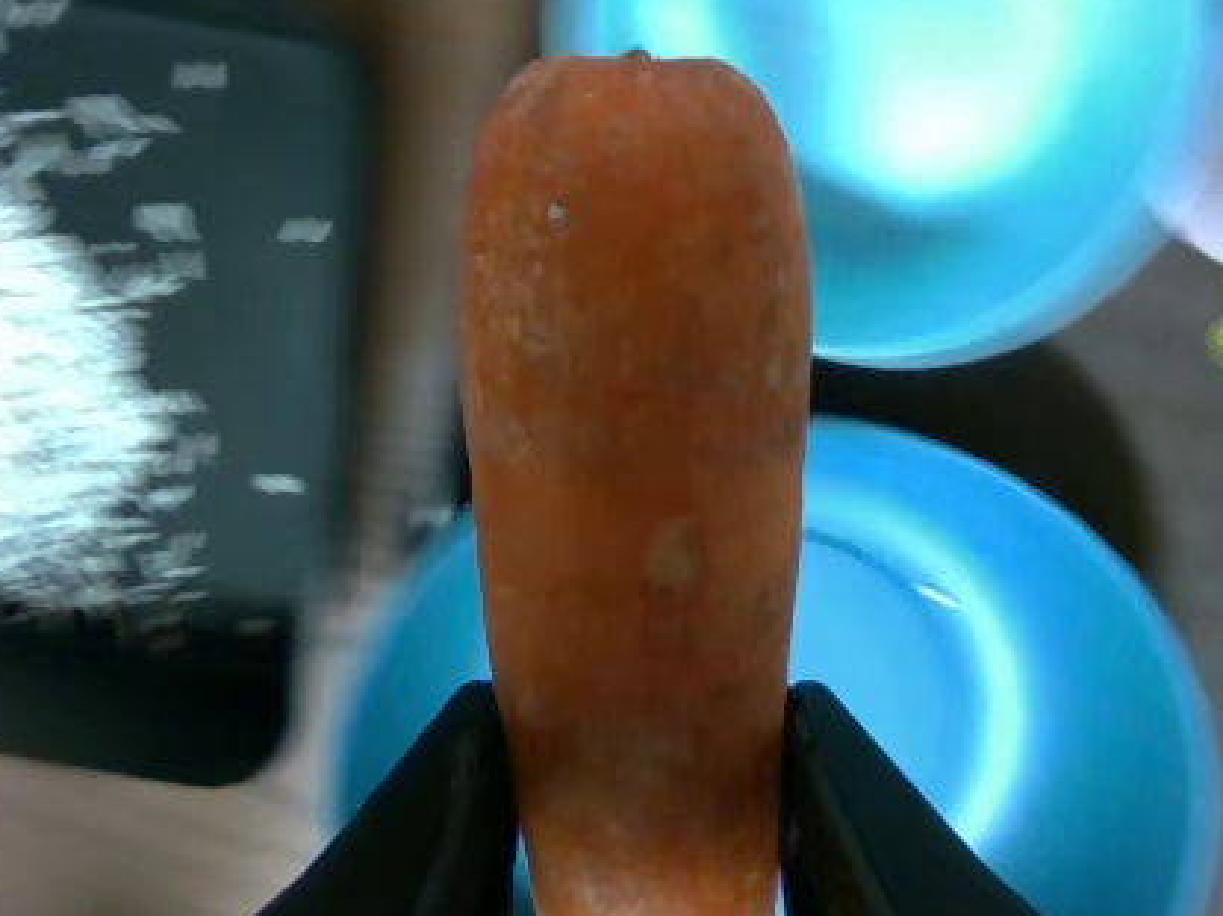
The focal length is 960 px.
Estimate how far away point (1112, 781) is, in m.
0.241
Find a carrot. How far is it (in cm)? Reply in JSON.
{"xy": [635, 248], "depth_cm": 6.5}
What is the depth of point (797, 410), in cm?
7.5
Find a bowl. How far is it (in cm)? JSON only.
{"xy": [988, 643], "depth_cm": 25.5}
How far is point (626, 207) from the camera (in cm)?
6.5
